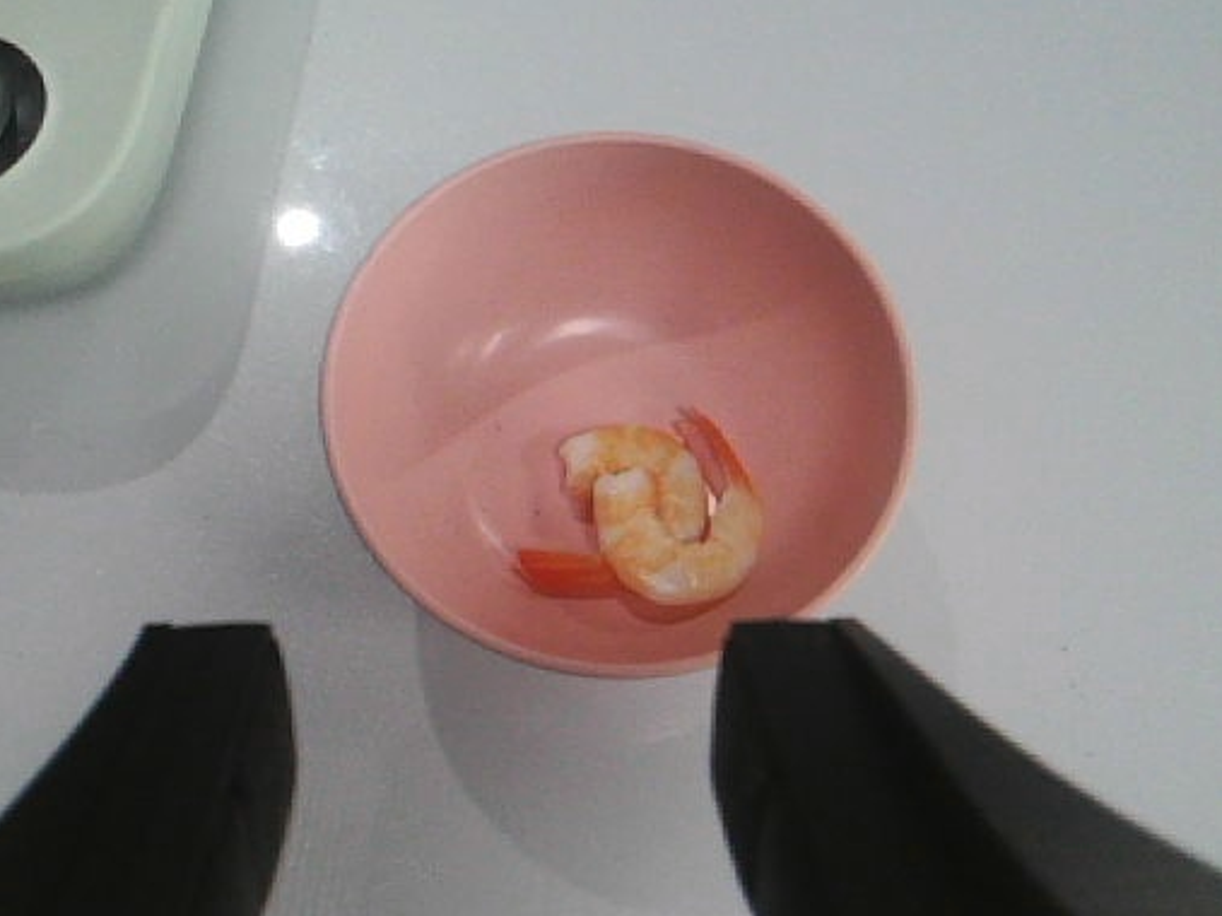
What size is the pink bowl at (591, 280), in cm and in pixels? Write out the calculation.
Real size ≈ 13.3 cm
Opposite edges: (324, 406), (912, 406)
Size in the image = 912 - 324 = 588 px
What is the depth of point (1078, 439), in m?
0.321
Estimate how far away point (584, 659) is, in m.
0.248
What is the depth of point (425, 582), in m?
0.261
